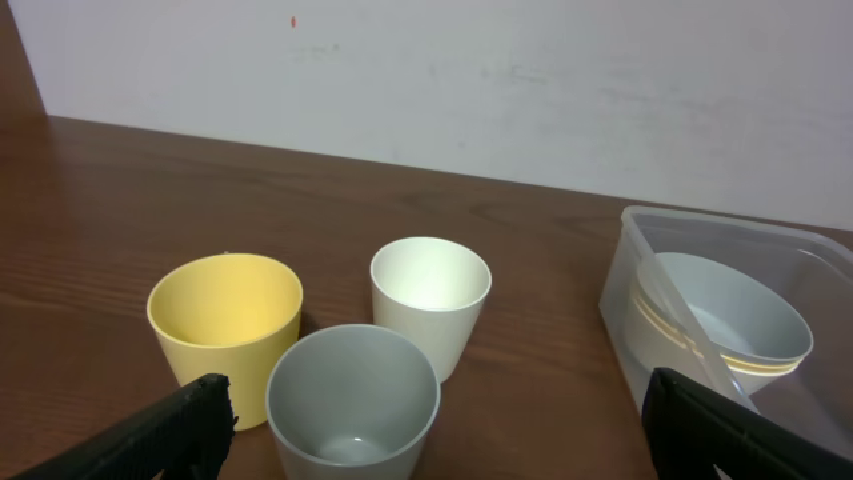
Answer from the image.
Prompt: If the container @ <789, 259> were pushed to the grey cup @ <353, 387>, would it move closer to the viewer or farther from the viewer?
Response: closer

Prompt: Tell me if the yellow cup @ <227, 300> is up or down from the grey cup @ <353, 387> in this photo.
Response: up

Prompt: As the camera sees it, how much left or right, up or down, and forward or back does the yellow cup @ <227, 300> need to travel to get to the container @ <789, 259>? (Unit: millimeters) Count right and up and forward as positive.
Response: (+427, +22, +89)

Prompt: gripper too close to the grey cup @ <353, 387>. which way should it move sideways, left or right?
Response: right

